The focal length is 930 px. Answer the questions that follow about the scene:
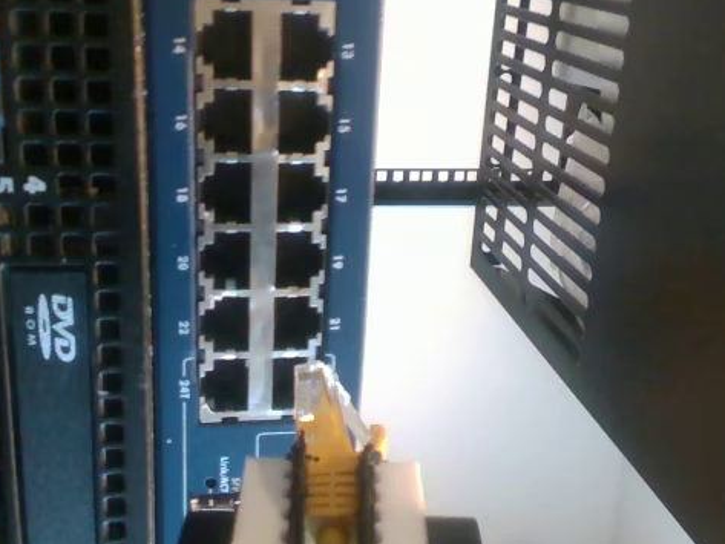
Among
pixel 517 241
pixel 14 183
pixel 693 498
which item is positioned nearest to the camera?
pixel 14 183

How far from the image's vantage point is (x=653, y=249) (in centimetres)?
39.6

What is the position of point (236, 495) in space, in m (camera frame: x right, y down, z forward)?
(-0.028, 0.050, 0.208)

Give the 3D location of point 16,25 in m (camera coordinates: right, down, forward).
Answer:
(-0.058, -0.042, 0.158)

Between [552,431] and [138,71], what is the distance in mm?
3144

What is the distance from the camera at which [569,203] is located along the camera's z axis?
0.490 m

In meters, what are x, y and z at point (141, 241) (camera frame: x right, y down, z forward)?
(-0.042, -0.006, 0.177)

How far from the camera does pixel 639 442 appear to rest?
1.349 feet

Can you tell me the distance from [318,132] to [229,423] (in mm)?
67

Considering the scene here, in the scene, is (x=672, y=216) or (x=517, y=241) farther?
(x=517, y=241)

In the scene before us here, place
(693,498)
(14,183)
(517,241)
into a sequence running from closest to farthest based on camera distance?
(14,183), (693,498), (517,241)

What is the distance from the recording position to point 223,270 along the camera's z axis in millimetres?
190

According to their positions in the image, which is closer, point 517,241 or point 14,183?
point 14,183

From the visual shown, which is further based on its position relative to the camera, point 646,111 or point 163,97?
point 646,111

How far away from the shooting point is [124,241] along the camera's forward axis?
6.90 inches

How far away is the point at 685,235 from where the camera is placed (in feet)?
1.213

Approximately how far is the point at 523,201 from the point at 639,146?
0.160 meters

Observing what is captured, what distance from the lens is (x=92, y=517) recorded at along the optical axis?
19.2 centimetres

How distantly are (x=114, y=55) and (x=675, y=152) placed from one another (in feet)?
0.893

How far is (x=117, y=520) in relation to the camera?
7.61 inches

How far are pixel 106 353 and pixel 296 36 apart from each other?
0.071 metres

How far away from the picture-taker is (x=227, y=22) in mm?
173

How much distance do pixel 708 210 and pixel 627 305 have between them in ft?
0.260
